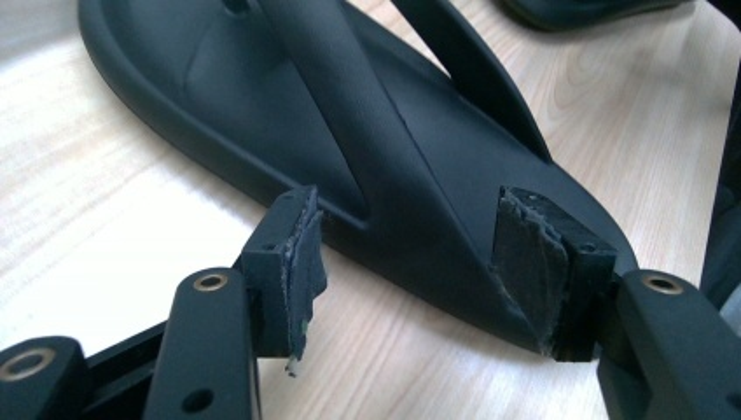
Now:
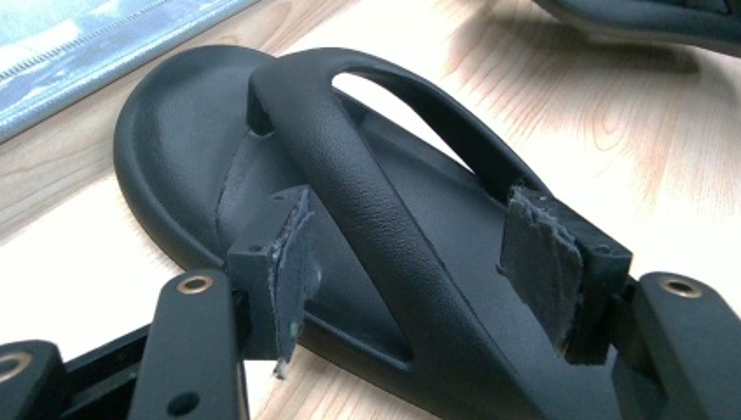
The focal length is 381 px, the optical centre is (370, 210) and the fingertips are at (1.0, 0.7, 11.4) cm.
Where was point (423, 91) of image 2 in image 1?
out of view
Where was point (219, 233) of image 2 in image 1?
[186, 92]
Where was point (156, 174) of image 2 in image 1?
[124, 33]
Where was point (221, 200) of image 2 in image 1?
[191, 65]
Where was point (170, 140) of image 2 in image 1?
[140, 5]
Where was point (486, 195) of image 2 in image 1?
[458, 93]
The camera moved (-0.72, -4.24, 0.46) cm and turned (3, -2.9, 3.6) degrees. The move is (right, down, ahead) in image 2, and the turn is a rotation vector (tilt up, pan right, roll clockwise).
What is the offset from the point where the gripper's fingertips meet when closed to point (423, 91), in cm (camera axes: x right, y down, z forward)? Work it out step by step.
Match in image 1: out of view, so can't triangulate
Depth ≈ 16.3 cm
Right of the camera = (x − centre x) × depth ÷ focal length = (423 − 370) × 16.3 ÷ 381 = 2.3 cm
Down from the camera = (y − centre y) × depth ÷ focal length = (91 − 210) × 16.3 ÷ 381 = -5.1 cm
Offset = (right, down, depth) − fingertips = (2.3, -5.1, 16.3) − (1.0, 0.7, 11.4) = (1.3, -5.8, 4.9) cm
Between the fingers? no
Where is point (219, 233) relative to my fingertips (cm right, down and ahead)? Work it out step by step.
Match in image 1: (186, 92)
Lens distortion: small
Corrected for the turn = (186, 92) rotated by (-3, 2.9, -3.6) degrees = (205, 127)
Disparity in y = 127 − 233 = -106 px
Pixels from centre = 127 − 210 = -83 px
Depth = (focal length × move down − pixels from centre × move ahead) ÷ disparity = (381 × (-4.24) − (-83) × 0.46) ÷ (-106) = (-1615.44 − (-38.18)) ÷ (-106) = -1577.26 ÷ (-106) = 14.9 cm
Right of the camera = (x − centre x) × depth ÷ focal length = (219 − 370) × 14.9 ÷ 381 = -5.9 cm
Down from the camera = (y − centre y) × depth ÷ focal length = (233 − 210) × 14.9 ÷ 381 = 0.9 cm
Offset = (right, down, depth) − fingertips = (-5.9, 0.9, 14.9) − (1.0, 0.7, 11.4) = (-6.9, 0.2, 3.5) cm
Between the fingers? no
